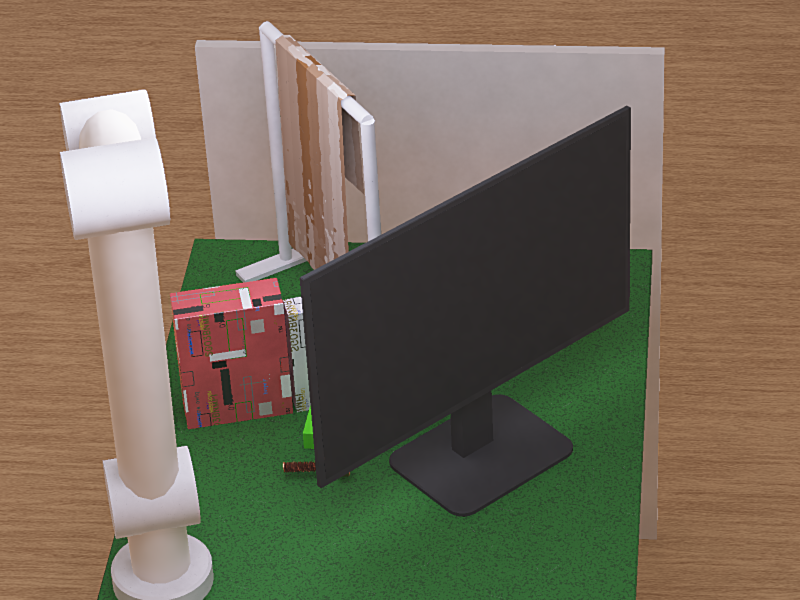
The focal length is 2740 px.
(1) Are the camera and the box @ column 232, row 353 separated by more than 180 cm? Answer yes or no.
Solution: yes
(2) Are the camera and the spot at pixel column 475, row 398 separated by more than 300 cm? Answer yes or no.
Solution: yes
(3) Are the camera and the monitor @ column 469, row 321 separated by more than 260 cm? Answer yes or no.
Solution: yes
(4) Are the camera and the spot at pixel column 143, row 576 separated by more than 900 cm? Answer yes or no.
Solution: no
(5) Are the camera and the spot at pixel column 265, row 1 separated by more than 1000 cm? Answer yes or no.
Solution: no
(6) Are the camera and the spot at pixel column 135, row 85 separated by more than 900 cm? Answer yes or no.
Solution: no
(7) depth from camera for the spot at pixel column 528, row 355
Report lengths in cm. No need to be exact. Number only.
Solution: 378
(8) What is the depth value of the spot at pixel column 442, row 296, in cm? No need to be exact. Number only.
Solution: 360
